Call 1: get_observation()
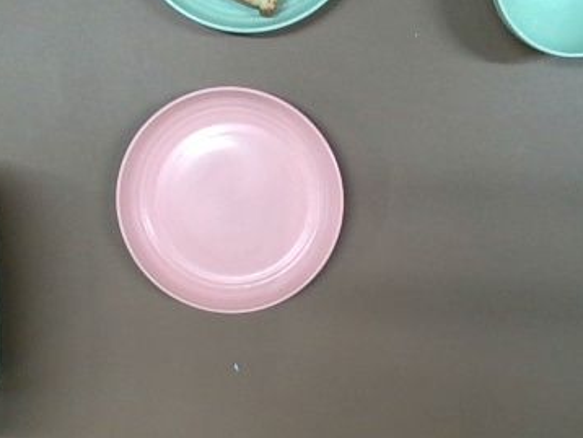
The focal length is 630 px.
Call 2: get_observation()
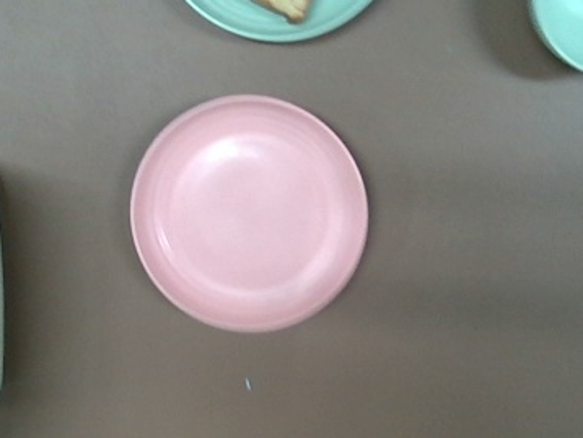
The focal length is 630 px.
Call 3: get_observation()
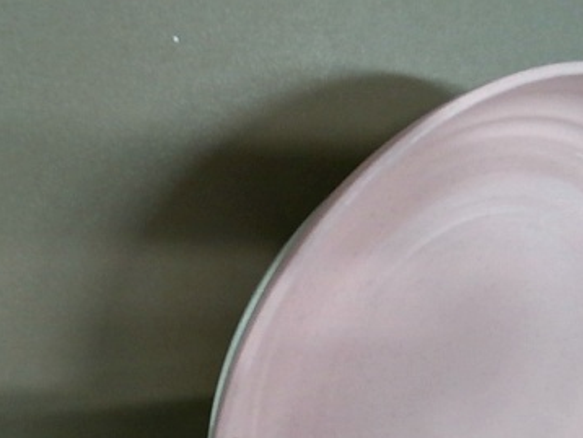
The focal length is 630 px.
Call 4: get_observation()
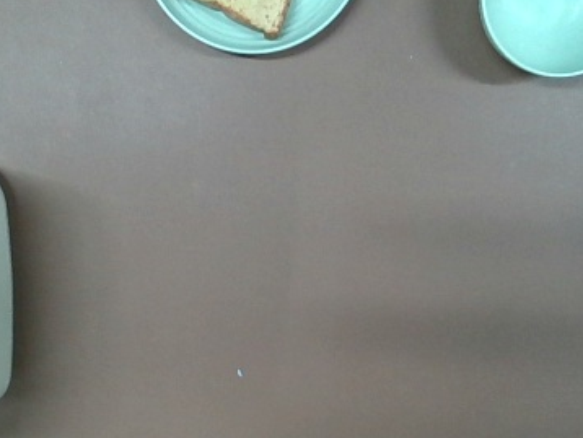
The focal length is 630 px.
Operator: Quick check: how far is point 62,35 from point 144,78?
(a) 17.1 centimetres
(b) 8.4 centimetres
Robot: (b)
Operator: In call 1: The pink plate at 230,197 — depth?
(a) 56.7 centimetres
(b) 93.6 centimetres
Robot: (a)
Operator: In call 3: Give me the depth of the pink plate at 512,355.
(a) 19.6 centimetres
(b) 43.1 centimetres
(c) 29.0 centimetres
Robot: (a)
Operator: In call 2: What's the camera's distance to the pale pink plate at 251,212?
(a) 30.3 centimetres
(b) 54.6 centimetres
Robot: (b)
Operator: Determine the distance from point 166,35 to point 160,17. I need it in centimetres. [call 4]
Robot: 1.7 centimetres
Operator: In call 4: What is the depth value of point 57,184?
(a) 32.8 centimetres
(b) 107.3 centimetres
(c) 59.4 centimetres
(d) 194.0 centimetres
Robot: (c)
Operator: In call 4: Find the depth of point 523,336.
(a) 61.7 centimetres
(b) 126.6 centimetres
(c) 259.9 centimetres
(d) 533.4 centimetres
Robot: (a)
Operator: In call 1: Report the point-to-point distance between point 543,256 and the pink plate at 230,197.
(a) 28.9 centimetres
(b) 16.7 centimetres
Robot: (a)
